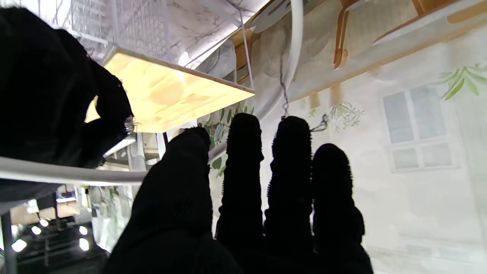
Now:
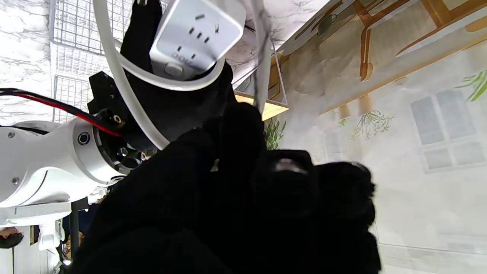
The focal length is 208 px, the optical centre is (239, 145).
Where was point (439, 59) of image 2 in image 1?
[417, 51]
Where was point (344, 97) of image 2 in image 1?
[317, 85]
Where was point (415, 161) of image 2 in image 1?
[382, 160]
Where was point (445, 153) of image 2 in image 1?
[413, 153]
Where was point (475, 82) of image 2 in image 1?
[451, 80]
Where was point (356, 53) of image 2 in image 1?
[331, 37]
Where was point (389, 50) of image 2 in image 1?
[366, 36]
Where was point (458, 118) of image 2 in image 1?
[430, 117]
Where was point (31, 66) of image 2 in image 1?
out of view
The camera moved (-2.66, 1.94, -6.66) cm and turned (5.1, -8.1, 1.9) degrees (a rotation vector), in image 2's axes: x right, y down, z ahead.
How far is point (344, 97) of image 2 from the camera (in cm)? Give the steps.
Match in image 1: (317, 85)
Lens distortion: small
With the camera's turn undone = (317, 85) rotated by (-5.1, 8.1, -1.9) degrees = (349, 98)
Parallax in x = 349 - 344 = 5 px, too small to triangulate
Depth ≈ 58.4 cm
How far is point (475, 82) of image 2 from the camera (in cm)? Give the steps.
Match in image 1: (451, 80)
Lens distortion: too large to triangulate
Depth ≈ 36.1 cm
